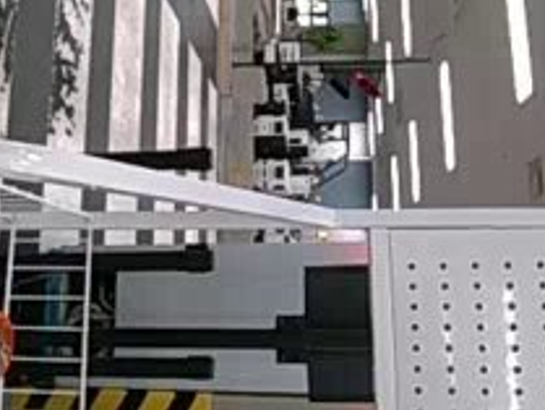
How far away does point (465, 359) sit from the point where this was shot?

Point (465, 359) sits about 0.46 m away.

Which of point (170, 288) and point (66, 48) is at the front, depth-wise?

Point (170, 288) is nearer.

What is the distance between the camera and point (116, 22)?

I'd estimate 3.41 m.

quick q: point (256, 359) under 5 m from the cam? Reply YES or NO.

YES

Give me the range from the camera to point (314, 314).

The depth is 1.42 m.

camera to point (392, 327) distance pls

Approximately 0.46 m.

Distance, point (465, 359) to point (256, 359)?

roughly 1.75 m

